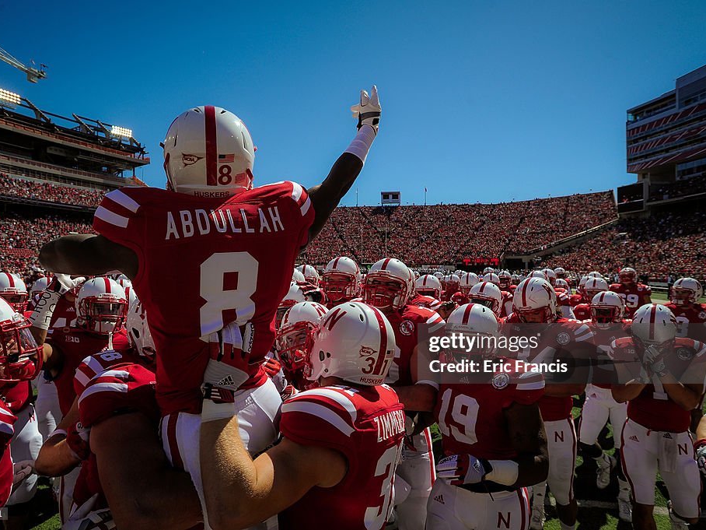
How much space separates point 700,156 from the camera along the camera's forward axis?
1833 inches

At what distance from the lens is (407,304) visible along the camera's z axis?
522cm

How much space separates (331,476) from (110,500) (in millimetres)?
922

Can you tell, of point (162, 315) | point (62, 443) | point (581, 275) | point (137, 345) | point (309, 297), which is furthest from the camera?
point (581, 275)

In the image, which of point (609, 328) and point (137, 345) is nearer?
point (137, 345)

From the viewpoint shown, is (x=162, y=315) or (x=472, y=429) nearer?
(x=162, y=315)

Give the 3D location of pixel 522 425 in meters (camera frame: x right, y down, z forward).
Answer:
(1.20, 1.14, 3.05)

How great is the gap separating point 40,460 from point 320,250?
157ft

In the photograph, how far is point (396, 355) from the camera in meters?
4.36

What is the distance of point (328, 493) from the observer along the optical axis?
2050 mm

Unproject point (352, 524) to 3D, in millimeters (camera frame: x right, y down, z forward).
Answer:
(-4, 1272, 2079)

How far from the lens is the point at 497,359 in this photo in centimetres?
344

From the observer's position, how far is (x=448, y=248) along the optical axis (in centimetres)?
4834

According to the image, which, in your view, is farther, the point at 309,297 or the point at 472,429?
the point at 309,297

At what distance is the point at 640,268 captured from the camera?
34.5 metres

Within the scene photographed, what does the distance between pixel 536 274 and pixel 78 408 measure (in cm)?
1299

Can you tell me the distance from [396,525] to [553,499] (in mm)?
2182

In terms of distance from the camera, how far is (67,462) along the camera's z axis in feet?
7.23

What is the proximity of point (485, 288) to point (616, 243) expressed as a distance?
38.8m

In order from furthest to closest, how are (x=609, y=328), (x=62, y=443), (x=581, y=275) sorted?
1. (x=581, y=275)
2. (x=609, y=328)
3. (x=62, y=443)

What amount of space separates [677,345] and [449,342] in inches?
110

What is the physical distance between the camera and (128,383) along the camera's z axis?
2044 mm

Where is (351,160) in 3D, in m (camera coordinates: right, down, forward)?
(-0.01, -0.60, 2.45)
